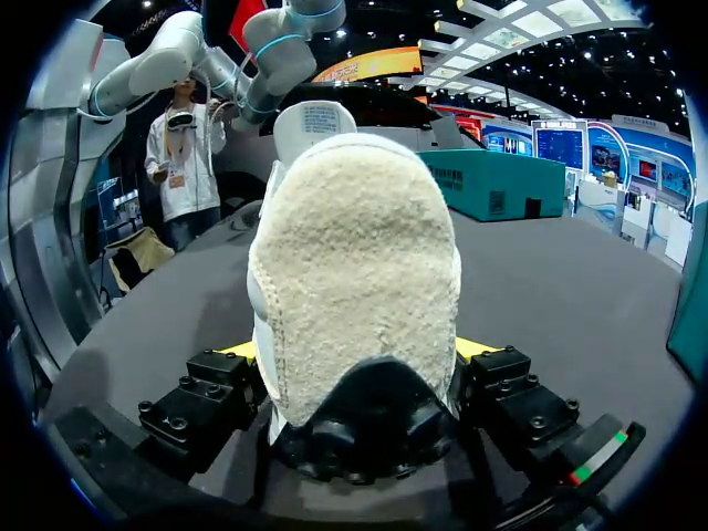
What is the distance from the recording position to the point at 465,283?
217mm

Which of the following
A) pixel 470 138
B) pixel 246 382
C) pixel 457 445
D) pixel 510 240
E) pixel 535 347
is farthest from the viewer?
pixel 470 138

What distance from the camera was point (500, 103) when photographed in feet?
15.52

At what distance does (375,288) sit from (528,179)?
19.99 inches

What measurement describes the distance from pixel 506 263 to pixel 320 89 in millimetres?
2670

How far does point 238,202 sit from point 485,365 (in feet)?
9.06

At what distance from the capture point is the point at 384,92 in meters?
2.20

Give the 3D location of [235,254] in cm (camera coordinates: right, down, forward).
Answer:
(-19.7, 0.0, 33.7)

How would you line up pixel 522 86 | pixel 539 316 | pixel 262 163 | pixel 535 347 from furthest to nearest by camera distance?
pixel 522 86, pixel 262 163, pixel 539 316, pixel 535 347

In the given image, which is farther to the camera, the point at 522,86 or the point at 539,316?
the point at 522,86

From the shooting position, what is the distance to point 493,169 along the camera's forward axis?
0.37 m

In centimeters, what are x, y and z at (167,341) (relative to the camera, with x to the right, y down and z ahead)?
(-17.3, 7.8, 14.9)

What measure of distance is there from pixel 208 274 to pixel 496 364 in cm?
33.1

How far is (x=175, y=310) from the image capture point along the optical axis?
19.5 centimetres

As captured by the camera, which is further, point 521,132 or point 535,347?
point 521,132

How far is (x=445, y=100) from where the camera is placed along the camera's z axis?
190.27 inches

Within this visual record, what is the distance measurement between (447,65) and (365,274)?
6736 millimetres

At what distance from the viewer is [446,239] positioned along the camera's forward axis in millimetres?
62

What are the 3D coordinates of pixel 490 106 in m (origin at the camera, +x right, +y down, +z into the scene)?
(3.573, -4.019, 4.692)

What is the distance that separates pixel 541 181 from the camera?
0.39m

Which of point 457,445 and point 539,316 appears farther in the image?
point 539,316

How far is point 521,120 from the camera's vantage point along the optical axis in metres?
4.71
